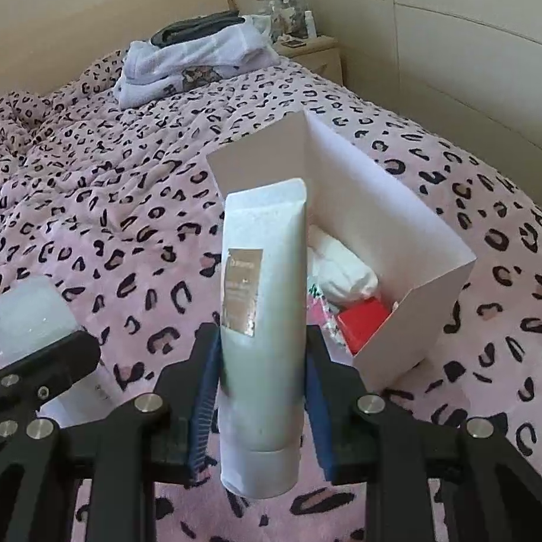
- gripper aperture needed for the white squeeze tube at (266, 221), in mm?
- 26 mm
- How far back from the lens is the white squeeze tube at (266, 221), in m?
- 0.105 m
